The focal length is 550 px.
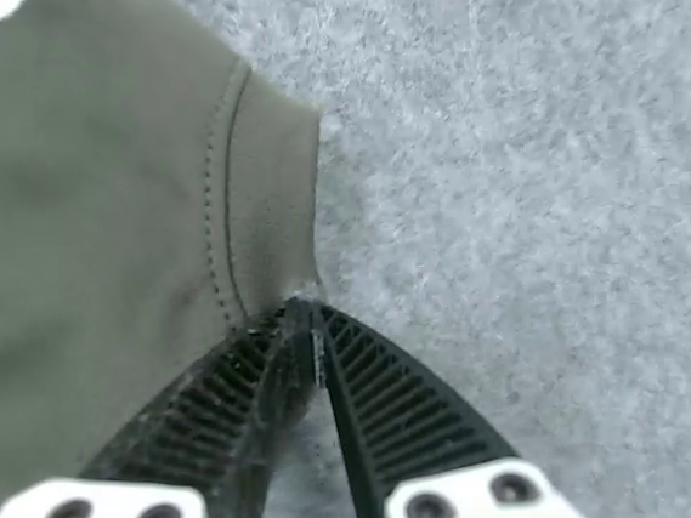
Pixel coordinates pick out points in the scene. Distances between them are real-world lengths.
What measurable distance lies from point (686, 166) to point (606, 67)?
47 mm

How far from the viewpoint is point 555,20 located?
0.196 m

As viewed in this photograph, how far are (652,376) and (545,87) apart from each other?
10.6 centimetres

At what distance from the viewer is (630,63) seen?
0.201 m

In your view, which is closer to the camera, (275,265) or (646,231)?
(275,265)

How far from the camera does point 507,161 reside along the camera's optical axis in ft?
0.609

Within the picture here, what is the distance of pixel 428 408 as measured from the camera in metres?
0.097

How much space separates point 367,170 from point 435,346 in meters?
0.059

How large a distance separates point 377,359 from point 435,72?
0.367 feet

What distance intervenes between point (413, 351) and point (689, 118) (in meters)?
0.138

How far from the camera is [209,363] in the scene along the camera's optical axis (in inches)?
4.26

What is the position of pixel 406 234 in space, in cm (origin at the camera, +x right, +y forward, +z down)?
(1.9, 17.5, -0.8)

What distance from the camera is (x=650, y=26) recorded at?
205 millimetres

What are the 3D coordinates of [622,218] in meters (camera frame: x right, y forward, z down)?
(0.097, 0.194, -0.014)

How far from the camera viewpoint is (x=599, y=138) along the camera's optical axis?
19.5 cm

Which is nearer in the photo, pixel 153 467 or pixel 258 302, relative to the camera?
pixel 153 467

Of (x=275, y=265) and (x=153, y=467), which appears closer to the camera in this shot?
(x=153, y=467)

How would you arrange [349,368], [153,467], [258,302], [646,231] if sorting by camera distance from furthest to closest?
[646,231] > [258,302] > [349,368] > [153,467]

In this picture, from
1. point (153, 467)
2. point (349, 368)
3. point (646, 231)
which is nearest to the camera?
point (153, 467)

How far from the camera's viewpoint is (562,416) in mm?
180

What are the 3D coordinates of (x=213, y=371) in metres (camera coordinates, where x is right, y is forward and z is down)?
(-0.025, 0.106, 0.021)

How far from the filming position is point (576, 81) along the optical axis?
19.5 centimetres
